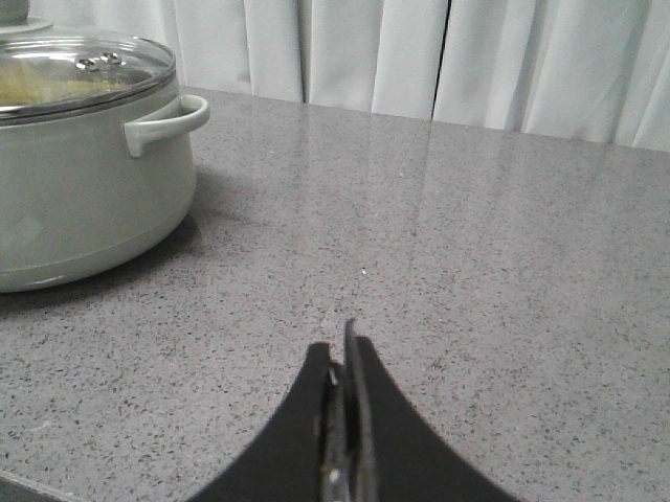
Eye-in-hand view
How far off is the spot at (628, 80) from whoever took this picture? Roughly 66.5 cm
How far off is the spot at (402, 300) from whoever took this picture? Roughly 39.6 cm
How far off is the spot at (616, 459) from whoever took this picture? Roughly 28.5 cm
How far off is the spot at (43, 135) from whoever took this picture? Roughly 31.6 cm
How far off is the spot at (434, 99) from whoever took this picture? Roughly 75.0 cm
